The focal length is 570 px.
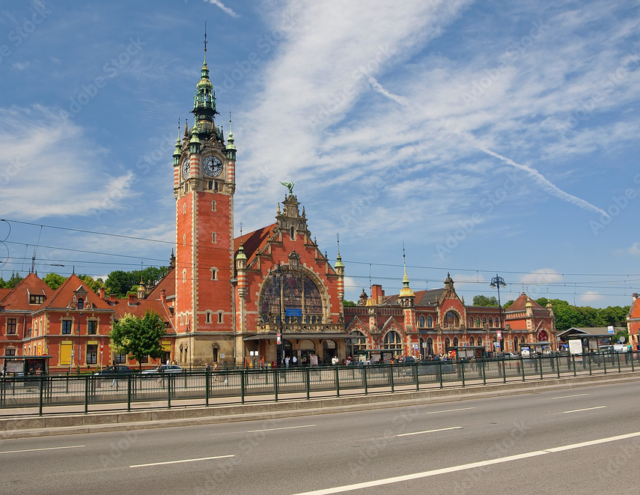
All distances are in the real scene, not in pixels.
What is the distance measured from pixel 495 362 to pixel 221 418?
56.6 feet

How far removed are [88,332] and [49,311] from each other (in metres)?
4.89

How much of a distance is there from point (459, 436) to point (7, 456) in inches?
417

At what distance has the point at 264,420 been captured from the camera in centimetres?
1999

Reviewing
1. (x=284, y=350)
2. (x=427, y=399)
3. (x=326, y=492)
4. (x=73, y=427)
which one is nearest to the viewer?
(x=326, y=492)

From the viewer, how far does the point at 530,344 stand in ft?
258

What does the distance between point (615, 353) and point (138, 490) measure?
35.0 m

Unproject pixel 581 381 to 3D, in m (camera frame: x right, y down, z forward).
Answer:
(14.16, 7.26, 31.28)

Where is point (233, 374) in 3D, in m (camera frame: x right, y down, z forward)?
(-3.65, 5.32, 23.72)

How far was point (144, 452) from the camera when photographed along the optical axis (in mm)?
12896

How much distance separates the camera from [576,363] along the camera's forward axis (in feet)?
116

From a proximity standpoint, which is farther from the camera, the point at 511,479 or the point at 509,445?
the point at 509,445

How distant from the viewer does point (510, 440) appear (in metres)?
12.9

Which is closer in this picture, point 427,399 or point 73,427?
point 73,427

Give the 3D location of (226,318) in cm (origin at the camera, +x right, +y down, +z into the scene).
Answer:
(-1042, 792, 6277)

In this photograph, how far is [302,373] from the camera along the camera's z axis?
81.8 ft

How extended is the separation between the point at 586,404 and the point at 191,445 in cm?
1409

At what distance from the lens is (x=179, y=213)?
67417 millimetres

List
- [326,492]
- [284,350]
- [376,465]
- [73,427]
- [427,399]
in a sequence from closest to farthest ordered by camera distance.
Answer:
[326,492]
[376,465]
[73,427]
[427,399]
[284,350]

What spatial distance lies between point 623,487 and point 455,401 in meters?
16.1

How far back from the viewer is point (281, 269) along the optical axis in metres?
66.4

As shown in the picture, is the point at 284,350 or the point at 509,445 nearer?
the point at 509,445

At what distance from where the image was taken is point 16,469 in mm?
11109
